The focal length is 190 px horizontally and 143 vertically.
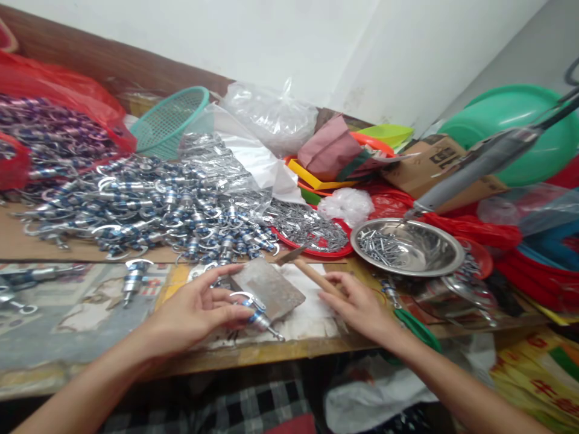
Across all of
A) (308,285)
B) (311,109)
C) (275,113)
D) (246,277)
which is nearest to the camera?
(246,277)

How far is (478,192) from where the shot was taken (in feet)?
1.614

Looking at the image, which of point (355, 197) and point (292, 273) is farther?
point (355, 197)

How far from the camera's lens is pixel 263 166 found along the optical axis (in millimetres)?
469

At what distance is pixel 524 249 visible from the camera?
50.1 centimetres

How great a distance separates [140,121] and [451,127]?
87.0 cm

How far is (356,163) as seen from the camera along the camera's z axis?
18.14 inches

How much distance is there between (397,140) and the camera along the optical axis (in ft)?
2.115

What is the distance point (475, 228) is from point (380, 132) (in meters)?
0.487

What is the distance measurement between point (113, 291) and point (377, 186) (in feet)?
2.198

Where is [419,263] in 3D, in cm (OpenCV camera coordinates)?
(30.0, 14.4, 44.7)

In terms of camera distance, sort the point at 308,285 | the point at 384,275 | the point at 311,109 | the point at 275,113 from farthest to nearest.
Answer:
1. the point at 311,109
2. the point at 275,113
3. the point at 384,275
4. the point at 308,285

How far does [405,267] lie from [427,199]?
0.781 ft

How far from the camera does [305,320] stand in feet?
0.935

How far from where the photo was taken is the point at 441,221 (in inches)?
20.29

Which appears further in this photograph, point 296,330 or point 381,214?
point 381,214

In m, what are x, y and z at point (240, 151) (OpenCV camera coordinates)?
(-0.115, -0.202, 0.444)

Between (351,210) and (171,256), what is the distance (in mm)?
442

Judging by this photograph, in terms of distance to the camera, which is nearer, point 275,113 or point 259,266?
point 259,266

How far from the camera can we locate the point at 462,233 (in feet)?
1.648

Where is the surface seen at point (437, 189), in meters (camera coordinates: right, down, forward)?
(0.222, -0.055, 0.294)

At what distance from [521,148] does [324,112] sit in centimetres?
61.5

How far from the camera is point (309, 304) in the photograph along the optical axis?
308 mm
